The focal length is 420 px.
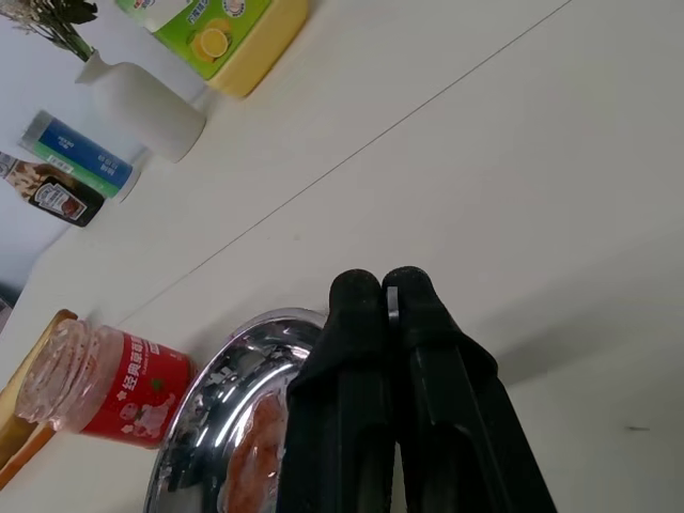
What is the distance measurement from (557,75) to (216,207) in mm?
290

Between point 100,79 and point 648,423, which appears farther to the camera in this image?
point 100,79

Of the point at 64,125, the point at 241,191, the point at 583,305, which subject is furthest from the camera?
the point at 64,125

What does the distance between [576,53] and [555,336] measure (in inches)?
5.40

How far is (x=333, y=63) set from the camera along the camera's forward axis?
0.364 metres

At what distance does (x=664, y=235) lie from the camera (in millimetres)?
132

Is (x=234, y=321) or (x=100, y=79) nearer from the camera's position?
(x=234, y=321)

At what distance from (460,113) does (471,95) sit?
12mm

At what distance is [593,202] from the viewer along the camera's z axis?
153mm

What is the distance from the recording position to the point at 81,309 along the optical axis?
1.689ft

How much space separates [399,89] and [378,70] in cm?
4.1

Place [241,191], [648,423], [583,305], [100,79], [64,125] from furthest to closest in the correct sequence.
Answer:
[64,125] → [100,79] → [241,191] → [583,305] → [648,423]

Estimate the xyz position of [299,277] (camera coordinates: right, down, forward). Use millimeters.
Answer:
(-22, 11, 249)

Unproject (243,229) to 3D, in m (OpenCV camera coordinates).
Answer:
(-0.073, -0.022, 0.328)

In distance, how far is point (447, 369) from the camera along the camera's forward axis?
0.063 metres

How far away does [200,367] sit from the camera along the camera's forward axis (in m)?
0.272

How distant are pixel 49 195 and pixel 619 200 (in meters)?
0.785

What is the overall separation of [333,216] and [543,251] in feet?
0.426

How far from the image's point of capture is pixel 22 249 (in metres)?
0.871

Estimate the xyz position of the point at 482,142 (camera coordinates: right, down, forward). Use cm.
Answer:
(7.1, -5.6, 20.4)

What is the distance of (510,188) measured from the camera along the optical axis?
0.591 feet

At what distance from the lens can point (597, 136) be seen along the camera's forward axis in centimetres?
16.4

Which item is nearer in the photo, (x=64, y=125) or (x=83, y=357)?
(x=83, y=357)
